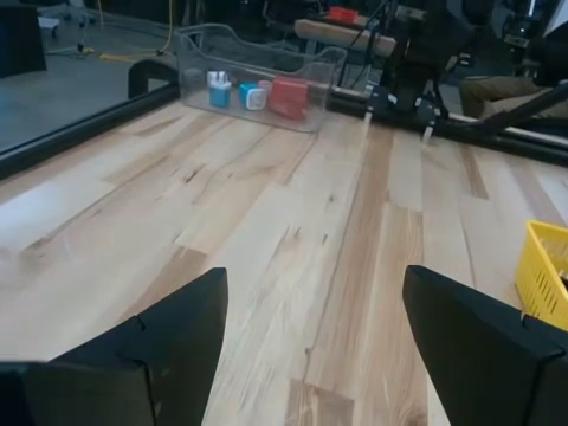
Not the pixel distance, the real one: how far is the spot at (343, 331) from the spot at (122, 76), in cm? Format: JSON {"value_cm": 411.0}
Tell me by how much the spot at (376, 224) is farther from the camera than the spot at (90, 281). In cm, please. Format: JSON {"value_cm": 12.1}
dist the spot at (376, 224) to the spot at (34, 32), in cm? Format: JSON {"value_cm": 415.6}
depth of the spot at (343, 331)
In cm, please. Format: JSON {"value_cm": 27.7}
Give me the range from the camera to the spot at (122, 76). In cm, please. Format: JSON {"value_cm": 376.8}
